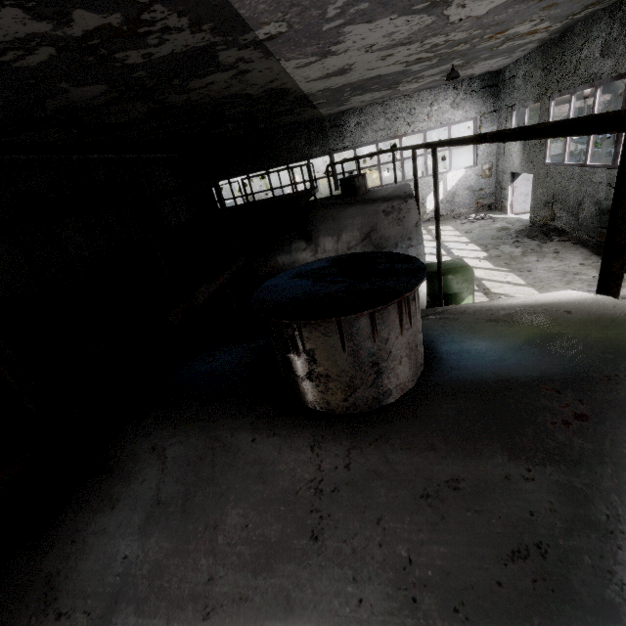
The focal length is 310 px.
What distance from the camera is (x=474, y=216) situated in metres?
18.2

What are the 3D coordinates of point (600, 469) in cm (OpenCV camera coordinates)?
(89, 49, 97)

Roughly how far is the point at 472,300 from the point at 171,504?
9424 millimetres

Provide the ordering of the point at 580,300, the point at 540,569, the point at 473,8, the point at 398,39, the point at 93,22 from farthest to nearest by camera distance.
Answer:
the point at 398,39, the point at 473,8, the point at 93,22, the point at 580,300, the point at 540,569

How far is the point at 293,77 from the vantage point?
28.5 ft

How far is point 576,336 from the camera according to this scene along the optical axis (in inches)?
54.6

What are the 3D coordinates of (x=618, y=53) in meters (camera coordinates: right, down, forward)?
(8.64, -7.34, 8.85)

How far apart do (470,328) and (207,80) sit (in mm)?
8517

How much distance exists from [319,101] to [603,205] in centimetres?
1089

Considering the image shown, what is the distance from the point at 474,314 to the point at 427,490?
1094 mm

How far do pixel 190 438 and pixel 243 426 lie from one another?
0.25m

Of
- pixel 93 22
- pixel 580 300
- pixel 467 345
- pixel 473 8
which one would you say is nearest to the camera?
pixel 467 345

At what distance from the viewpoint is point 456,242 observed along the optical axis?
48.6 ft

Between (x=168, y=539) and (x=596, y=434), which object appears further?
(x=168, y=539)

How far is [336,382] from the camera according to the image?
1.25 meters

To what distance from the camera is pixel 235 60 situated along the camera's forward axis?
6.45 m

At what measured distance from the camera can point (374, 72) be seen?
33.8 feet

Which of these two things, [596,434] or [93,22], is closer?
[596,434]

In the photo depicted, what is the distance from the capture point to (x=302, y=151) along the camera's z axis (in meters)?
18.5

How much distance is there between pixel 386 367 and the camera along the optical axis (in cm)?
123

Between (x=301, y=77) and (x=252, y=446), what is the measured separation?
34.3 feet

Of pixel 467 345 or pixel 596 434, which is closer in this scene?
pixel 596 434

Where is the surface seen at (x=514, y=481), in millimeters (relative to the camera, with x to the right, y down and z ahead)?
(647, 540, 1002)
